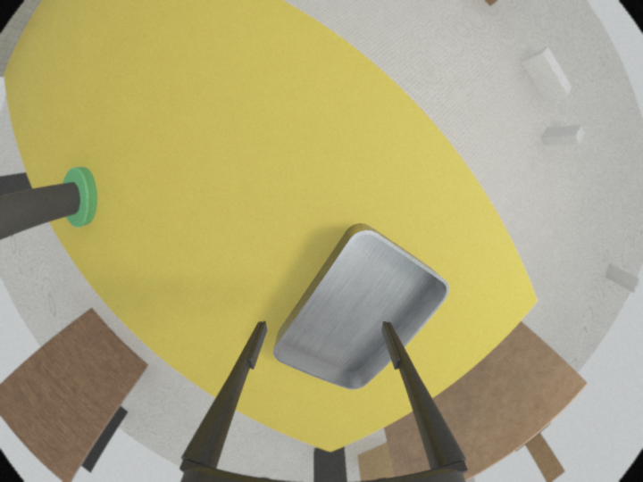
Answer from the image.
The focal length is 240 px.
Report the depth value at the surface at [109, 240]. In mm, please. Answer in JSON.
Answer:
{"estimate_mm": 242}
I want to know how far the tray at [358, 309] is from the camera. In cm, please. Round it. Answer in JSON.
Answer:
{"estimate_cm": 26}
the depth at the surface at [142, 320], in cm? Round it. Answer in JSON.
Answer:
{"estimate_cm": 28}
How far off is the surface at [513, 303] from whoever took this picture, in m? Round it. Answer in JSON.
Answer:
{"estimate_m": 0.27}
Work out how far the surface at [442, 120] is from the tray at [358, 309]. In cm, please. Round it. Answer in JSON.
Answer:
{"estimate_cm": 110}
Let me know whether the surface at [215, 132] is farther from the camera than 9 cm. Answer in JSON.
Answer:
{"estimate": true}
